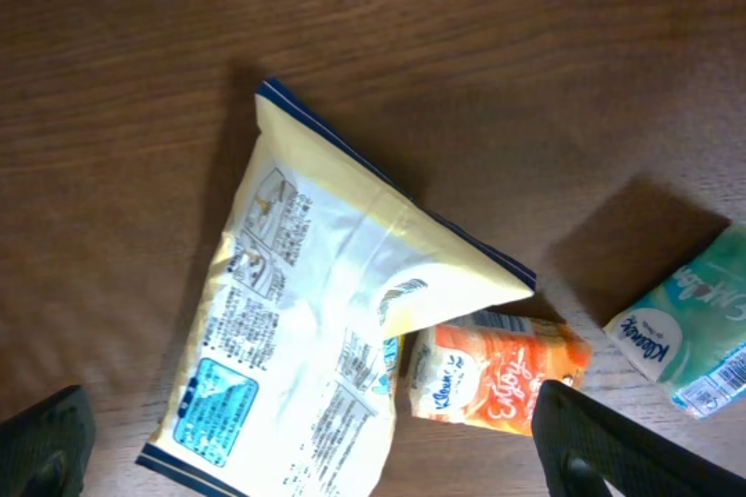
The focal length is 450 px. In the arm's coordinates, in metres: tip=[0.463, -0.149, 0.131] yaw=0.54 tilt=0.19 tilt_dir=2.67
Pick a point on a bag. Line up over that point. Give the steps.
Bag: pixel (344, 268)
Going straight down, the gripper lands at: (335, 279)
Offset right in the picture ≈ 0.003 m
Offset up in the picture ≈ 0.004 m
Picture right, in the arm's axes = (cos(yaw), sin(yaw)) = (cos(0.54), sin(0.54)) = (0.858, 0.514)
Picture up, in the arm's axes = (-sin(yaw), cos(yaw)) = (-0.514, 0.858)
Move = offset right × picture right + offset up × picture up = 0.003 × (0.858, 0.514) + 0.004 × (-0.514, 0.858) = (0.001, 0.005) m
Goal = tip + move = (0.463, -0.149) + (0.001, 0.005) = (0.464, -0.144) m
Length of the move = √(0.001² + 0.005²) = 0.005 m
Lined up before the move (within 0.02 m)? 0.005 < 0.02, so yes
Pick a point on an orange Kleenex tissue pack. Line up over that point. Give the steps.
Orange Kleenex tissue pack: pixel (488, 356)
Going straight down, the gripper lands at: (335, 279)
Offset right in the picture ≈ 0.070 m
Offset up in the picture ≈ -0.047 m
Picture right, in the arm's axes = (cos(yaw), sin(yaw)) = (cos(0.54), sin(0.54)) = (0.858, 0.514)
Picture up, in the arm's axes = (-sin(yaw), cos(yaw)) = (-0.514, 0.858)
Move = offset right × picture right + offset up × picture up = 0.070 × (0.858, 0.514) + (-0.047) × (-0.514, 0.858) = (0.084, -0.004) m
Goal = tip + move = (0.463, -0.149) + (0.084, -0.004) = (0.547, -0.153) m
Length of the move = √(0.084² + (-0.004)²) = 0.084 m
Lined up before the move (within 0.02 m)? 0.084 ≥ 0.02, so no
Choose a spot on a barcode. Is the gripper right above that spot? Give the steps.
Barcode: pixel (506, 323)
Going straight down, the gripper lands at: (335, 279)
Offset right in the picture ≈ 0.079 m
Offset up in the picture ≈ -0.035 m
Picture right, in the arm's axes = (cos(yaw), sin(yaw)) = (cos(0.54), sin(0.54)) = (0.858, 0.514)
Picture up, in the arm's axes = (-sin(yaw), cos(yaw)) = (-0.514, 0.858)
Move = offset right × picture right + offset up × picture up = 0.079 × (0.858, 0.514) + (-0.035) × (-0.514, 0.858) = (0.086, 0.011) m
Goal = tip + move = (0.463, -0.149) + (0.086, 0.011) = (0.549, -0.138) m
Length of the move = √(0.086² + 0.011²) = 0.087 m
Lined up (within 0.02 m)? 0.087 ≥ 0.02, so no
